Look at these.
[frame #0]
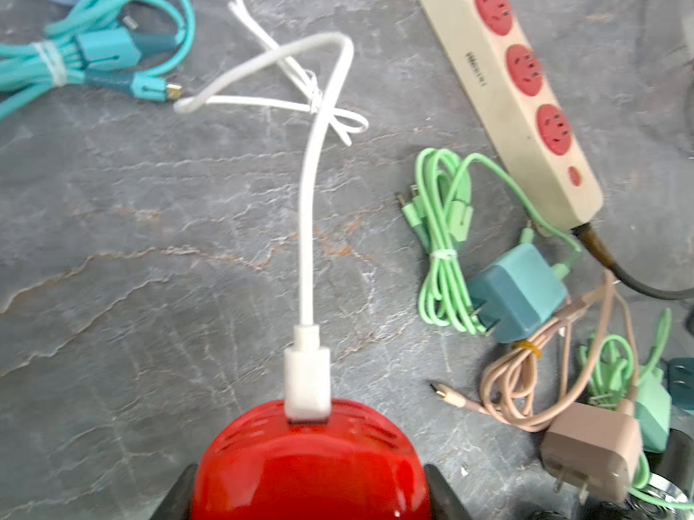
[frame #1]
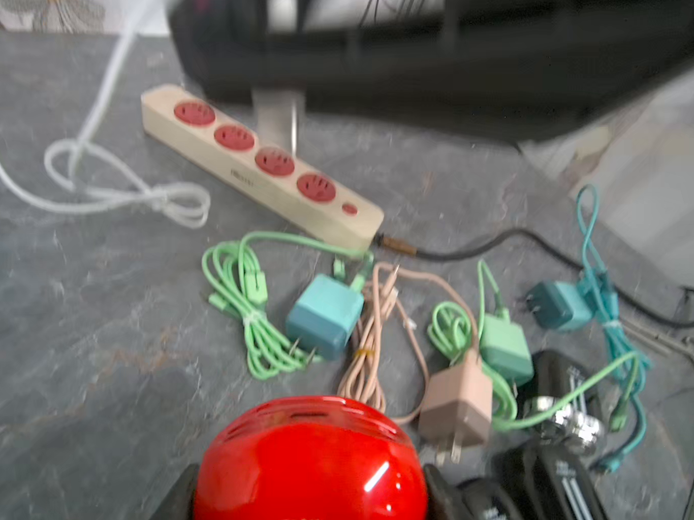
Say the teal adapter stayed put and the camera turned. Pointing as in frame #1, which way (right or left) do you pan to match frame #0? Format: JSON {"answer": "left"}
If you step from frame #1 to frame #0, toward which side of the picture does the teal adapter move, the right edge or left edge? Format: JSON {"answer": "right edge"}
